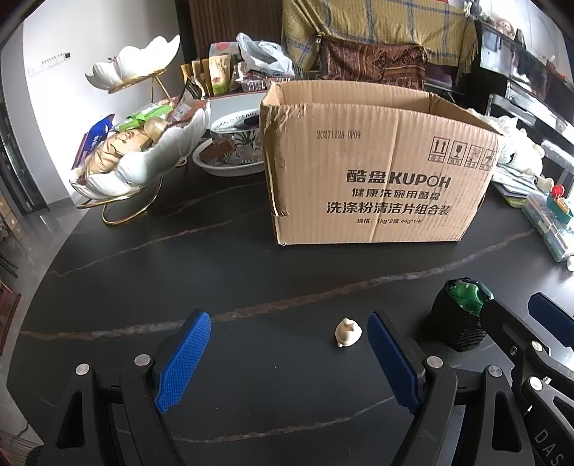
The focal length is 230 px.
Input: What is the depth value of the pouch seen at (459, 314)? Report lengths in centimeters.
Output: Approximately 13.0 cm.
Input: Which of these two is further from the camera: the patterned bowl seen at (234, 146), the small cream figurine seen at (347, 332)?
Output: The patterned bowl.
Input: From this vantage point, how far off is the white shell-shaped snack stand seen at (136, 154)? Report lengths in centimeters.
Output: Approximately 23.2 cm.
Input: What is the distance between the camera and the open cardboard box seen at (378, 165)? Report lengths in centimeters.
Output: Approximately 17.7 cm.
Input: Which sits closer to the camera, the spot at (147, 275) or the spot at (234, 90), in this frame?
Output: The spot at (147, 275).
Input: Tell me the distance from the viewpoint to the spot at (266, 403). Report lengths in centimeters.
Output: Approximately 14.4 cm.
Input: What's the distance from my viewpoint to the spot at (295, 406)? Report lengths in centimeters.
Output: Approximately 14.1 cm.
